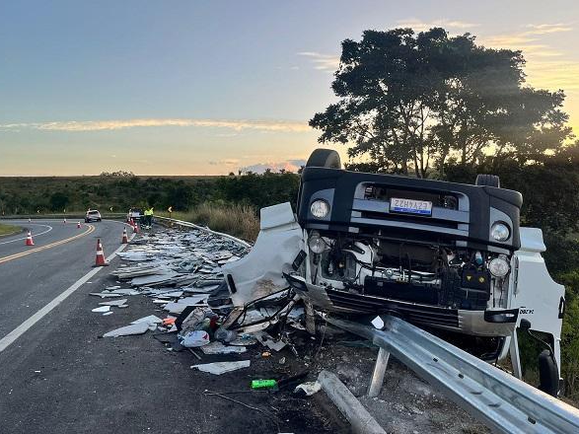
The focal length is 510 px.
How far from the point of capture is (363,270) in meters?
4.76

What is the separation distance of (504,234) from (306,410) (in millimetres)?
2217

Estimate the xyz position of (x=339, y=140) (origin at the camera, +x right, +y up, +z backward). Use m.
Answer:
(3.59, 5.45, -36.35)

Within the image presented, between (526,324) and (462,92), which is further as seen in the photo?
(462,92)

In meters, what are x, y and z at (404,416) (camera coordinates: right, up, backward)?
(0.87, -1.50, -3.84)

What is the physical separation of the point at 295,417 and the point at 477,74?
33.0 metres

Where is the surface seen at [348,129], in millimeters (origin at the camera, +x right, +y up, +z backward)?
(4175, 6154, -35973)

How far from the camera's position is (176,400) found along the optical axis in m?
4.24

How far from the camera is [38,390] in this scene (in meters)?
4.46

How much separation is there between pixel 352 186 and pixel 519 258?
159 cm

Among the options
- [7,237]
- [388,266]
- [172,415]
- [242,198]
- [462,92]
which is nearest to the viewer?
[172,415]

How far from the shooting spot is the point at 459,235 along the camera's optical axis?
4.33 meters

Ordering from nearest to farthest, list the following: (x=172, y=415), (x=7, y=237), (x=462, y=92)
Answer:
(x=172, y=415), (x=7, y=237), (x=462, y=92)

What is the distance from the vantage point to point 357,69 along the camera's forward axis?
3557cm

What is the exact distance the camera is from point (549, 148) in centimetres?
2892

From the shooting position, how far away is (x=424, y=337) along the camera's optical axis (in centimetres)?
376

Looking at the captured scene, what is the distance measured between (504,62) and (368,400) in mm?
33663

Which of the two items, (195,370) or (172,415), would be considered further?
(195,370)

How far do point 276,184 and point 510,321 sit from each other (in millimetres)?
36830

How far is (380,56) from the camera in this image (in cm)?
3504

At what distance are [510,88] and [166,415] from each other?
3288cm

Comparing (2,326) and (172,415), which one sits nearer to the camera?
(172,415)

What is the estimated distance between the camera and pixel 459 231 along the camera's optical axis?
4.35 m
